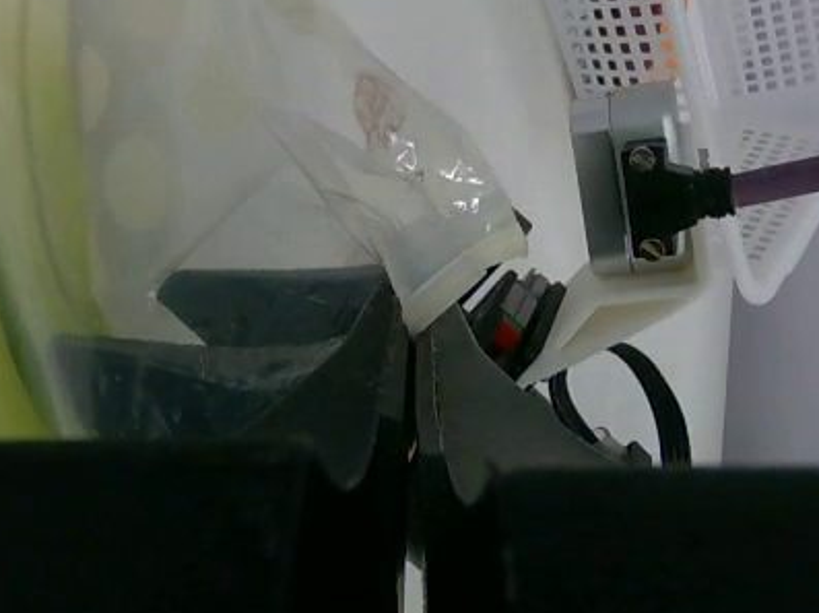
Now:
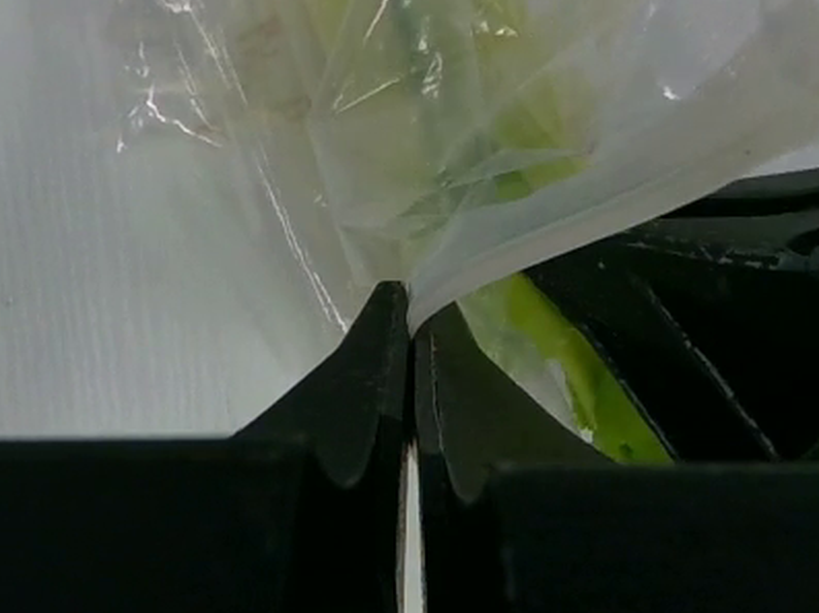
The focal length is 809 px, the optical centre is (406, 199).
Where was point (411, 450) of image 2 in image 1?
on the gripper
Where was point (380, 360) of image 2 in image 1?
on the gripper
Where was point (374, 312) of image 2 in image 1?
on the gripper
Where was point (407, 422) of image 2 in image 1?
on the gripper
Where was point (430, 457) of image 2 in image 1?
on the gripper
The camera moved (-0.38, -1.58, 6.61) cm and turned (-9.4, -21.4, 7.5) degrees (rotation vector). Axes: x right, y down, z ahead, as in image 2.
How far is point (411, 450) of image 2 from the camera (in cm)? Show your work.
Match in image 1: it moves with the camera, so can't triangulate
Estimated depth ~ 10.0 cm
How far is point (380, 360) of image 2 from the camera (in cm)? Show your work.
Match in image 1: it moves with the camera, so can't triangulate
Estimated depth ~ 10.6 cm
